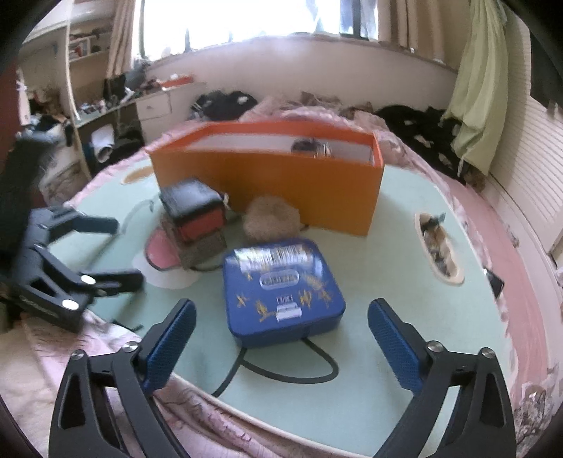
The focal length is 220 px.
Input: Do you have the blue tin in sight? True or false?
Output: true
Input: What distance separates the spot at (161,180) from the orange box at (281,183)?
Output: around 5.9 in
